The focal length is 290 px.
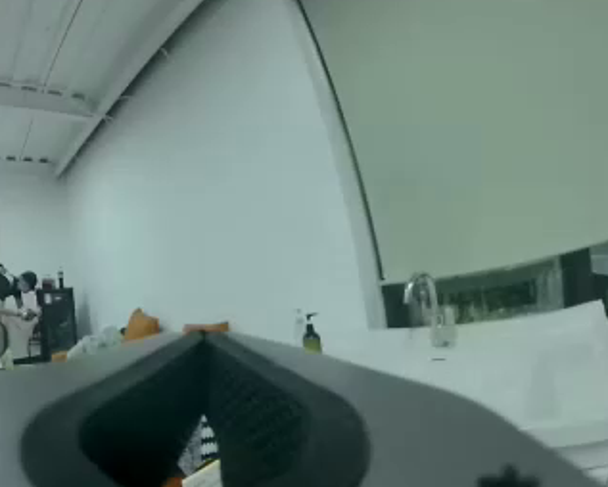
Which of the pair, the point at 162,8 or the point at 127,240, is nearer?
the point at 162,8

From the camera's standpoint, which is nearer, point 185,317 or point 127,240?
point 185,317

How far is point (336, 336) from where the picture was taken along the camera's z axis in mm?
1189

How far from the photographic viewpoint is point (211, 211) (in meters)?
1.517

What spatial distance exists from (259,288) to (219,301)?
0.306 meters

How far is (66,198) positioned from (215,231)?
3.352 meters

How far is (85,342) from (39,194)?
2592 mm

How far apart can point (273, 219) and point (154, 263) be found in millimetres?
1101

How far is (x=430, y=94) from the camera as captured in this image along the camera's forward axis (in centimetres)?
106.7

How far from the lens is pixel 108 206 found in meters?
2.281

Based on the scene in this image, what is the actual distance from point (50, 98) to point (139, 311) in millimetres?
2095

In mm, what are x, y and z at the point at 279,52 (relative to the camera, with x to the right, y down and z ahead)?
(-71, -892, 1190)

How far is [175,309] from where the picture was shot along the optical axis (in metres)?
1.770

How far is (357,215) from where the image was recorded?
3.959ft

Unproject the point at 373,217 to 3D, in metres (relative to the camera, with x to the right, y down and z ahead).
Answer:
(0.291, -0.104, 1.257)

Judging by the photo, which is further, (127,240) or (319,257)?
(127,240)

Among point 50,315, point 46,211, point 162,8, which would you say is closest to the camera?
point 162,8

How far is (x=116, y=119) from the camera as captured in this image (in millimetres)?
2128

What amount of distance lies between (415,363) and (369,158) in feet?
2.594

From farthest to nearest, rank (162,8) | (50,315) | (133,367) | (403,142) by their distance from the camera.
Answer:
(50,315) → (162,8) → (403,142) → (133,367)

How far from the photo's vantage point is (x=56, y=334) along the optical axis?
7.673ft

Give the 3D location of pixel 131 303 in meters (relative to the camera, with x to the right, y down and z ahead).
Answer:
(-1.379, 0.557, 2.112)

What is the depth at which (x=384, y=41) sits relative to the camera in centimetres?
110.9
